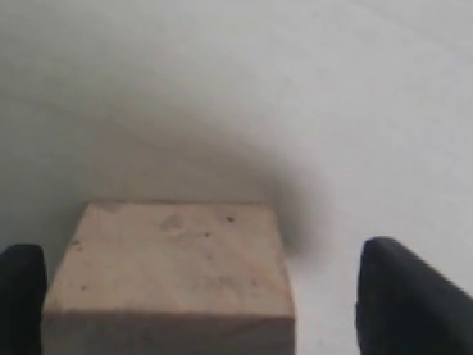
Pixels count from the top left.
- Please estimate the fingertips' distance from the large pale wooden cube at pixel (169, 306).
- 0.026 m
